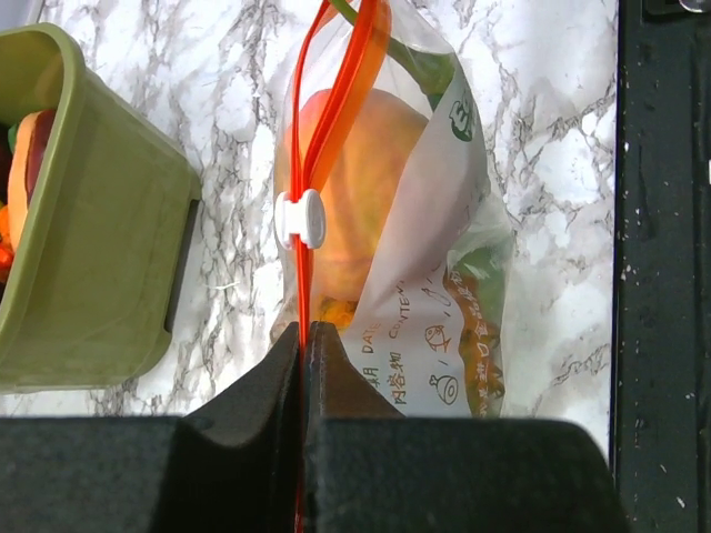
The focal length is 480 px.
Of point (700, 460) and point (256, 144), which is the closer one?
point (700, 460)

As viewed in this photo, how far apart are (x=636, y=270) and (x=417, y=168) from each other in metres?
0.236

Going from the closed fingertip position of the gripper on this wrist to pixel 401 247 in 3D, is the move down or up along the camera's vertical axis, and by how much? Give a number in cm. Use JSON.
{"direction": "up", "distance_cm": 2.6}

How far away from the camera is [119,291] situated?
1.170 ft

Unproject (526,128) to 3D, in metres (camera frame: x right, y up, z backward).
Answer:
(0.128, 0.104, -0.369)

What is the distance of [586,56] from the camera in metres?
0.368

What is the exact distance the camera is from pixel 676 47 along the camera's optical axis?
346mm

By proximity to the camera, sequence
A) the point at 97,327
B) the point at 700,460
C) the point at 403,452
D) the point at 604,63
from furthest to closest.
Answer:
the point at 604,63
the point at 97,327
the point at 700,460
the point at 403,452

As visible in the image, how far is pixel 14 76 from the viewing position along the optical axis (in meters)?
0.402

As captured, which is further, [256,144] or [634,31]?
[256,144]

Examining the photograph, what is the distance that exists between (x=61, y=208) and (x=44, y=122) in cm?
19.1

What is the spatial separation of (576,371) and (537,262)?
0.077 m

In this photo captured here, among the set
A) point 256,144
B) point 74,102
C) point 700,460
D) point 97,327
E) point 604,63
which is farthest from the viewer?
point 256,144

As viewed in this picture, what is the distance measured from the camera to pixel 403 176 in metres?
0.149

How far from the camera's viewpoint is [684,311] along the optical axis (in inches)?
11.96

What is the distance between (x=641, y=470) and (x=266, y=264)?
303 millimetres

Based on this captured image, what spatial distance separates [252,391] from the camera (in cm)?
8.8

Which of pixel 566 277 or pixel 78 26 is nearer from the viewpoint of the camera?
pixel 566 277

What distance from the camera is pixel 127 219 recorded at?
1.185 ft

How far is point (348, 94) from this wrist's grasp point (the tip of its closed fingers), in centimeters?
7.0

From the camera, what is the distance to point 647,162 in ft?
1.096

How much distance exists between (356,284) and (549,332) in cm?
22.3

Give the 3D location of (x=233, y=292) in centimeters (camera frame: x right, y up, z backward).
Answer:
(-10.7, -2.3, -41.9)

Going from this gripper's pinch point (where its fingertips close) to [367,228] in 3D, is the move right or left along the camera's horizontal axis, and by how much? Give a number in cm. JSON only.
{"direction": "right", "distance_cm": 1.8}

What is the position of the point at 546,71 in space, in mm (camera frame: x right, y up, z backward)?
(145, 149, -375)

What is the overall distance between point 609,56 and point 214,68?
0.365 m

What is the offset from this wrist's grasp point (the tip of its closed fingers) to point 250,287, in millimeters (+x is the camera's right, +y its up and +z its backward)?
(-77, 2, -266)
